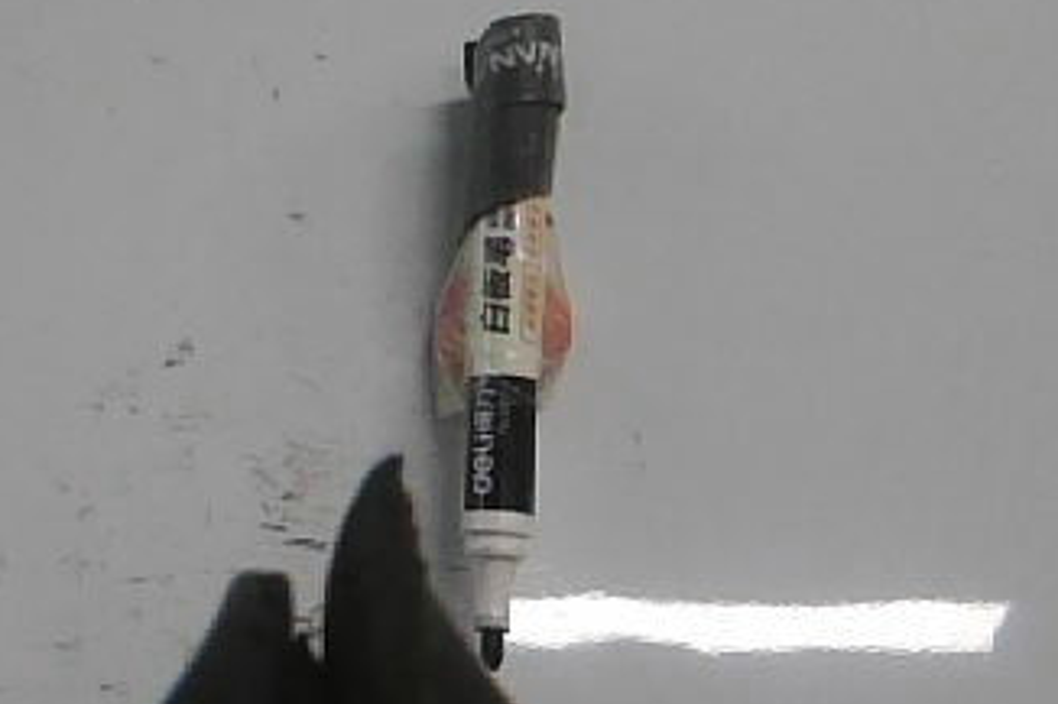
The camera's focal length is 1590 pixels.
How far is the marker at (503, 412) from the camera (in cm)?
33.5
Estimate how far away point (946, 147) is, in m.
0.36
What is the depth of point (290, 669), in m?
0.10
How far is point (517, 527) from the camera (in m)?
0.32
